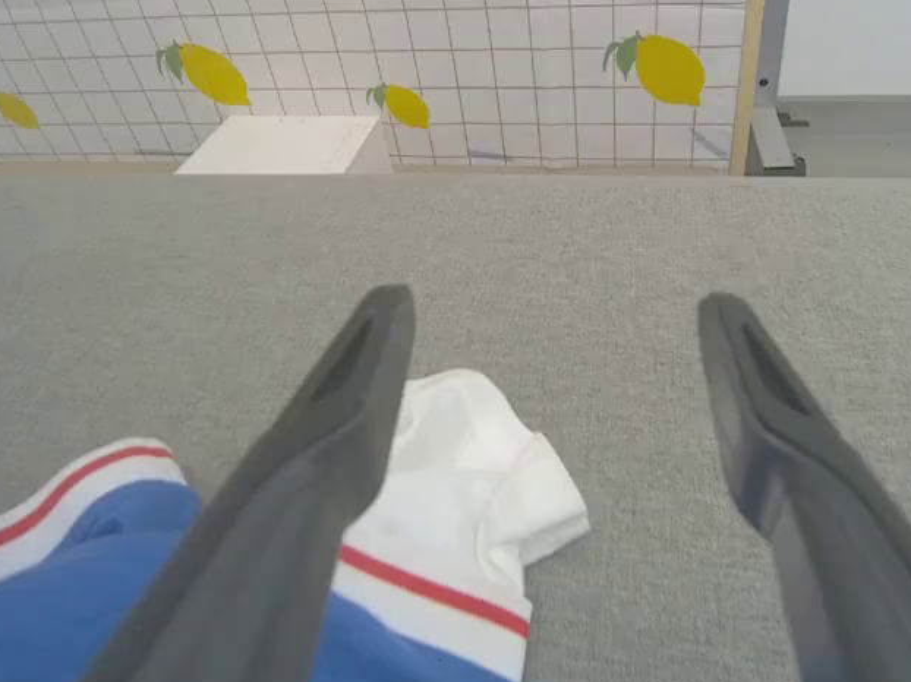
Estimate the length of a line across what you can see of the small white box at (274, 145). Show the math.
Real size ≈ 22.7 cm
Edge pixels: (201, 145), (384, 145)
Apparent size = 384 - 201 = 183 px
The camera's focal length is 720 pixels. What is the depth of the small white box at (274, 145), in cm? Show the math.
Depth = focal length × real size / apparent size = 720 × 22.7 / 183 = 89.3 cm
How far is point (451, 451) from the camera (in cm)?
23.0
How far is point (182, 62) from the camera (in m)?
0.891
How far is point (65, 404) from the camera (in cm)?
27.5
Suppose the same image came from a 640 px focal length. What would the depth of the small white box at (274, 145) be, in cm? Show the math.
Depth = focal length × real size / apparent size = 640 × 22.7 / 183 = 79.4 cm
